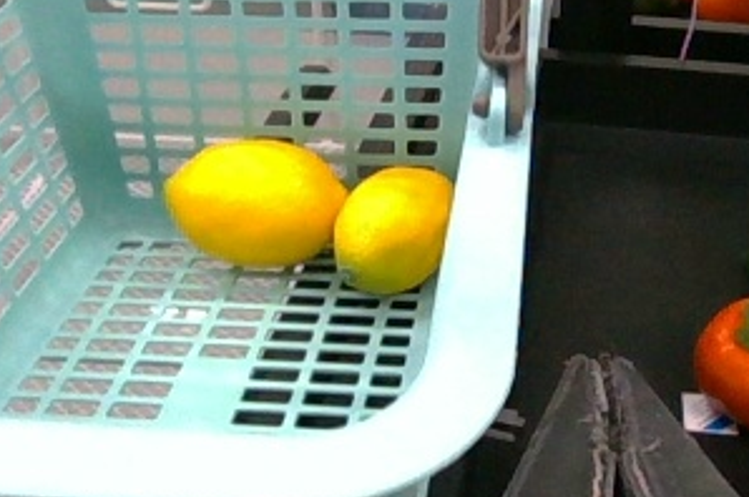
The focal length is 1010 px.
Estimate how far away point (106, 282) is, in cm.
50.0
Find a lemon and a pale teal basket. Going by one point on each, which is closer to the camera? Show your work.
Lemon: at (257, 204), depth: about 47.1 cm
Pale teal basket: at (61, 488), depth: about 15.7 cm
Depths: 15.7 < 47.1
Closer to the camera: pale teal basket
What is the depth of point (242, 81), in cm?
50.8
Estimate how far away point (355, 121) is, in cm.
51.3
